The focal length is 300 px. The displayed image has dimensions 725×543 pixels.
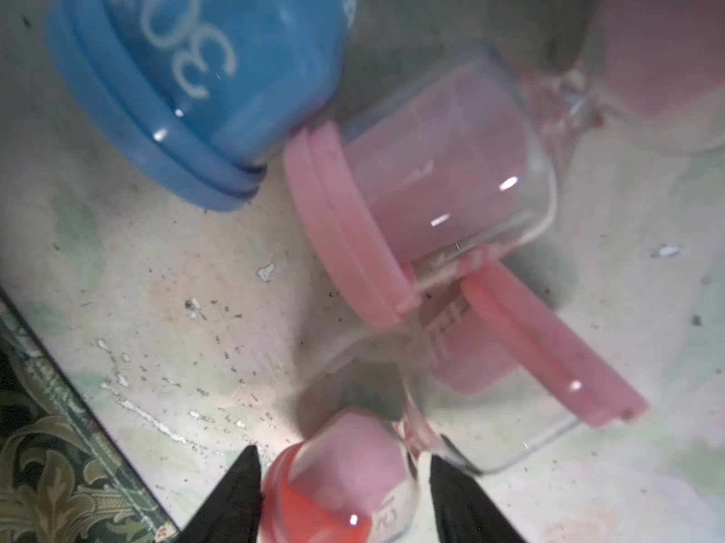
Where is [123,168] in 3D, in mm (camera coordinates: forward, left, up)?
(89, 74, 30)

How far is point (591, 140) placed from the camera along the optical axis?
0.081 m

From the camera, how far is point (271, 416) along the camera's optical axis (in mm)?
117

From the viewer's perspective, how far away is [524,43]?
0.075m

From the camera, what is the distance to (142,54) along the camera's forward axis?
47 mm

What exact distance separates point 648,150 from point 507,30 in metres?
0.044

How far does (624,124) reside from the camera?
0.080 meters

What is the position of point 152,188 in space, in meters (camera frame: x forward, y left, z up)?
(0.091, 0.066, 0.024)

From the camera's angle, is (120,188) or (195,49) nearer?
(195,49)

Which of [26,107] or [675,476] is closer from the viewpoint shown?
[26,107]

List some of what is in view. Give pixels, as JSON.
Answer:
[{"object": "pink hourglass", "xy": [337, 489]}]

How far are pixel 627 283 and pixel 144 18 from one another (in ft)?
0.410

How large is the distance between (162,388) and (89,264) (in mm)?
52

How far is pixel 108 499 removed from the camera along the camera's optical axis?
0.440 ft

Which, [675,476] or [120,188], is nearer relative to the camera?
[120,188]

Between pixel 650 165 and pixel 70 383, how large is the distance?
0.211m

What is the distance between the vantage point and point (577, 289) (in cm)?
9.4

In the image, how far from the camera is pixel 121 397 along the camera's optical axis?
0.119 metres
